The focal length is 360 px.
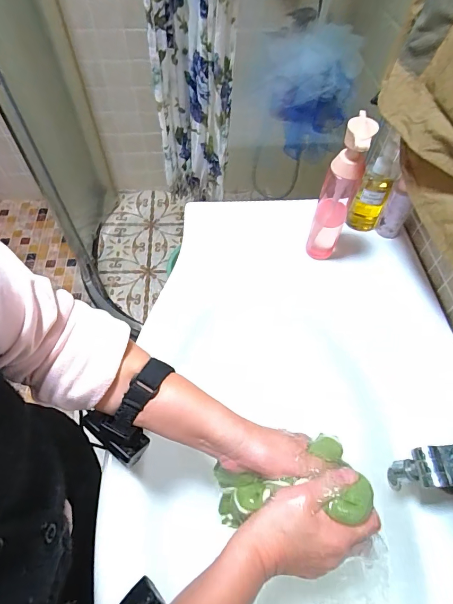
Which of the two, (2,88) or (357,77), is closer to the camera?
(357,77)

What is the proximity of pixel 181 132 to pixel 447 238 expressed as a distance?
18.52 inches

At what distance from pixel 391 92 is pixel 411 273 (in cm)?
29.6

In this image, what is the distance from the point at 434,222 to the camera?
1.570 feet

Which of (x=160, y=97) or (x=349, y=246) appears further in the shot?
(x=349, y=246)

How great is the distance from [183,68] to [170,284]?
353 millimetres

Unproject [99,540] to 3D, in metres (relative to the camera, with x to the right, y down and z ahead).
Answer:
(-0.157, 0.295, 0.447)

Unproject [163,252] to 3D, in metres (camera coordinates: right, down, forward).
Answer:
(-0.316, -0.250, 1.817)

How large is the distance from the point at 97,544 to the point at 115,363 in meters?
0.268

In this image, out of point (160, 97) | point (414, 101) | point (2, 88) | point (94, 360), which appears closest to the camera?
point (94, 360)

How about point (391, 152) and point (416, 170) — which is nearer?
point (416, 170)

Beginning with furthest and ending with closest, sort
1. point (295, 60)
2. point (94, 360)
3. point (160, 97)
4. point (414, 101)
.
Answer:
point (295, 60)
point (160, 97)
point (414, 101)
point (94, 360)

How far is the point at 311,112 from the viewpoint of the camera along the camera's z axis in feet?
2.421

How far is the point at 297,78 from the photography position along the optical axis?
63.7 centimetres

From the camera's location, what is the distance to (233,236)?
0.700 m

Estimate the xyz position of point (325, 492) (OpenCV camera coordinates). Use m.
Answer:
(0.090, 0.173, 0.327)

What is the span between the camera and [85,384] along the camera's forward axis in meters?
0.329

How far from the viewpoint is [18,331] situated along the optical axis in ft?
0.916

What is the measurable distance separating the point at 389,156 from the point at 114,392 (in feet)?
1.812

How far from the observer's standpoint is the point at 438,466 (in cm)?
38.5

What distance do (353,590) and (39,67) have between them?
182.6 cm

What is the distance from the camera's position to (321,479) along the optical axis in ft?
1.118

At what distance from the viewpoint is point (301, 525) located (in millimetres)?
312
